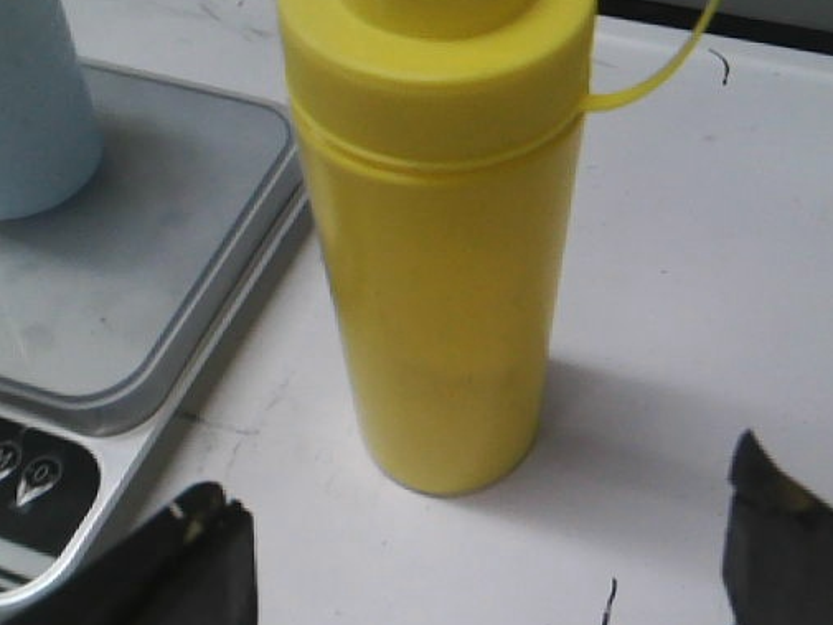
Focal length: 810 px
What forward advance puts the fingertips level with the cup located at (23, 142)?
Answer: roughly 164 millimetres
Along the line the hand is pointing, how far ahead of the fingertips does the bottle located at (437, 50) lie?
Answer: roughly 52 millimetres
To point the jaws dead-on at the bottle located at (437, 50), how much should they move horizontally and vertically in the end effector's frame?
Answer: left 9 millimetres and up 64 millimetres
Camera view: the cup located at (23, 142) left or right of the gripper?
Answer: left
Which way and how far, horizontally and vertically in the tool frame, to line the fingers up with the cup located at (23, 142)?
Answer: left 146 millimetres and up 30 millimetres
